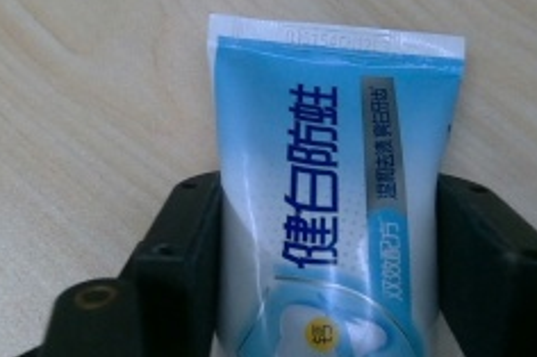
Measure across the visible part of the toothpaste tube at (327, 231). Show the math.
Real size ~ 3.6 cm
Opposite edges: (225, 231), (434, 233)
Size in pixels = sqrt((434 - 225)**2 + (233 - 231)**2) = 209 px
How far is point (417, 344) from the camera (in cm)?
7.6
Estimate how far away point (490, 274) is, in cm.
7.1
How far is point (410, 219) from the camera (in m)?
0.083
